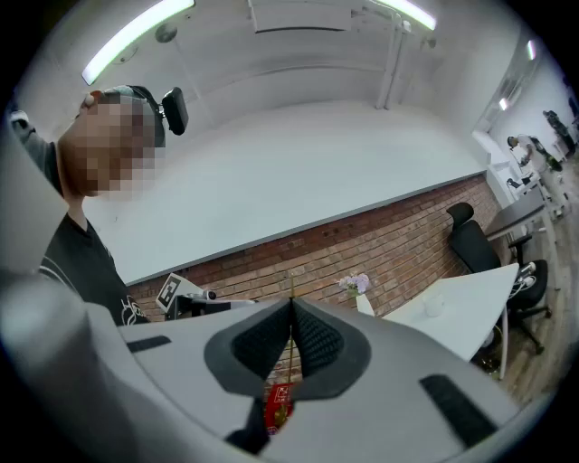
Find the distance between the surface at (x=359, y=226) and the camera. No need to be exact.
around 0.90 metres
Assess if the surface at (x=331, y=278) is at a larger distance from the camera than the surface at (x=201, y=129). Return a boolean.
false
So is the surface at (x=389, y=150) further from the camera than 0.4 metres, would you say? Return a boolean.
true
